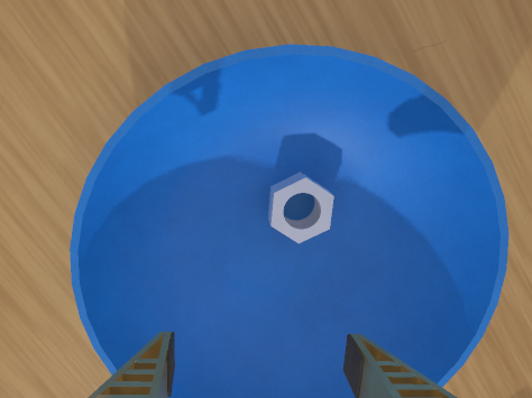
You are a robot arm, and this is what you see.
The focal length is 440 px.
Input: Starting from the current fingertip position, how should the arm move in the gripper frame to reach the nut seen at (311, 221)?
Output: right 2.6 centimeters, up 3.6 centimeters and forward 4.6 centimeters
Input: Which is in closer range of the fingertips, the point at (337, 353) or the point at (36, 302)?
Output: the point at (337, 353)
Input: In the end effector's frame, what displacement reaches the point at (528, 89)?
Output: right 12.0 centimeters, up 9.2 centimeters and forward 5.8 centimeters
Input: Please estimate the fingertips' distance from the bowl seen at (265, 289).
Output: 5.6 centimeters
